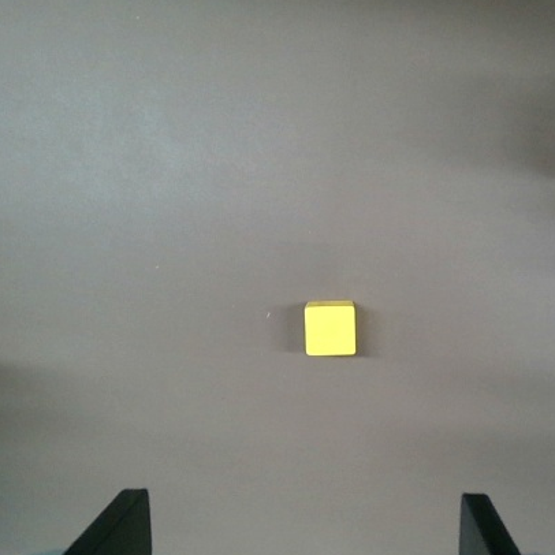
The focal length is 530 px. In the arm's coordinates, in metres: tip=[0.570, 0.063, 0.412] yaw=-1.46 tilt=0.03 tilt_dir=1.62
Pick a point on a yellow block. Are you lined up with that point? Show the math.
Yellow block: pixel (330, 328)
Spot straight below the gripper: (341, 331)
Offset right in the picture ≈ -0.012 m
Offset up in the picture ≈ 0.003 m
Picture right, in the arm's axes = (cos(yaw), sin(yaw)) = (cos(-1.46), sin(-1.46)) = (0.111, -0.994)
Picture up, in the arm's axes = (-sin(yaw), cos(yaw)) = (0.994, 0.111)
Move = offset right × picture right + offset up × picture up = -0.012 × (0.111, -0.994) + 0.003 × (0.994, 0.111) = (0.002, 0.012) m
Target = tip + move = (0.570, 0.063) + (0.002, 0.012) = (0.572, 0.075) m
Distance to move = √(0.002² + 0.012²) = 0.012 m
Lined up (within 0.02 m)? 0.012 < 0.02, so yes
